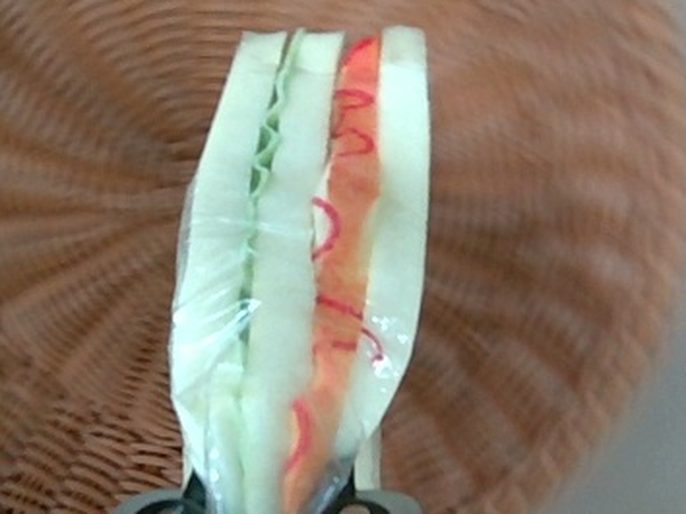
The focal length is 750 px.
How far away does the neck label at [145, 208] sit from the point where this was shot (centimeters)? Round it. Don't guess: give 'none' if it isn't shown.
none
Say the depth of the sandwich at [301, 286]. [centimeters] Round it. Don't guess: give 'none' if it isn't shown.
13
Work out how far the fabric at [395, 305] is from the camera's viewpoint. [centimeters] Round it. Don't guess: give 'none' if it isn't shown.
none
